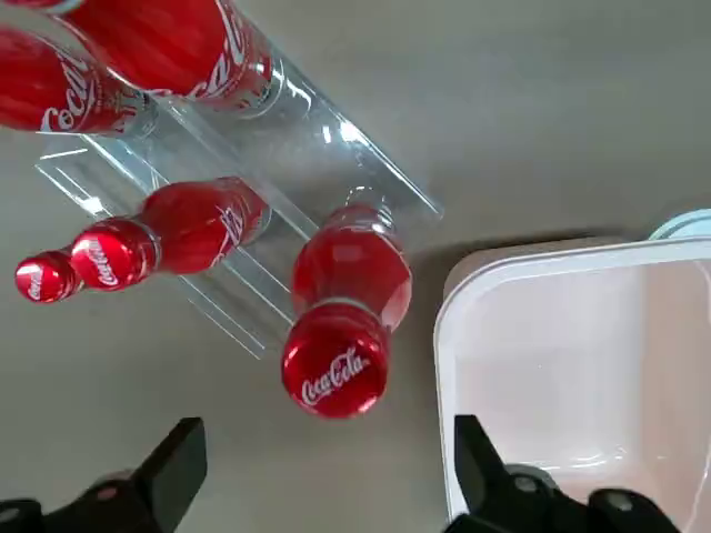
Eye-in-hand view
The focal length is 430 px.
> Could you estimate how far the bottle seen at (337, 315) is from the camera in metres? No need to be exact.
0.12
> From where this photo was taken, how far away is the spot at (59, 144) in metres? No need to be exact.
0.43
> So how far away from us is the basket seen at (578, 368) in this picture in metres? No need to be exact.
0.45
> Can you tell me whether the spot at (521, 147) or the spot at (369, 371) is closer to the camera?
spot at (369, 371)
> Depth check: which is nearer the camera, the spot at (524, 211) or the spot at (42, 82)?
spot at (42, 82)
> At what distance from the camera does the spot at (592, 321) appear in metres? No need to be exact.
0.44
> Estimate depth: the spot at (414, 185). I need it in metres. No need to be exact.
0.42
